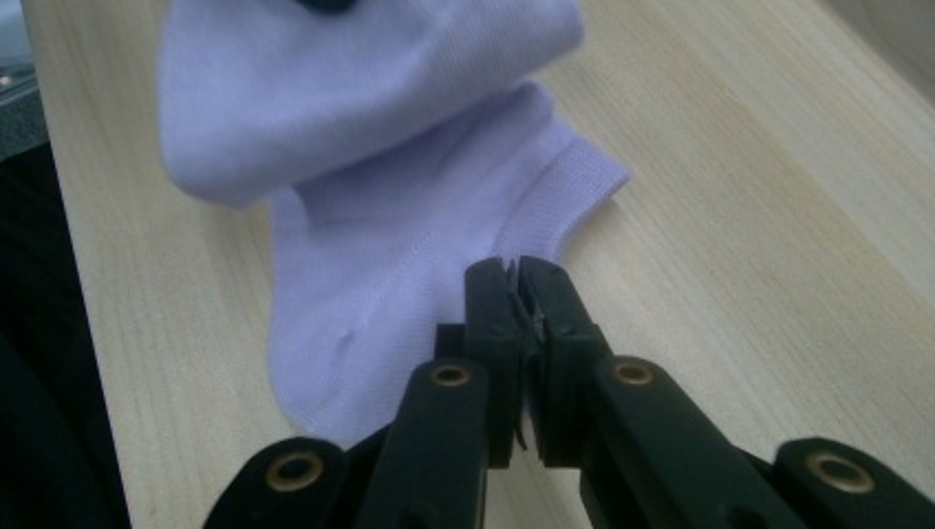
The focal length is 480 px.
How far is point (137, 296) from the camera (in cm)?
13.4
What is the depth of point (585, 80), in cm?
14.6
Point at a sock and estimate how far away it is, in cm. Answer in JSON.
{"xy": [479, 192], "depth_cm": 11.4}
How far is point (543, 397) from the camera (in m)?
0.075
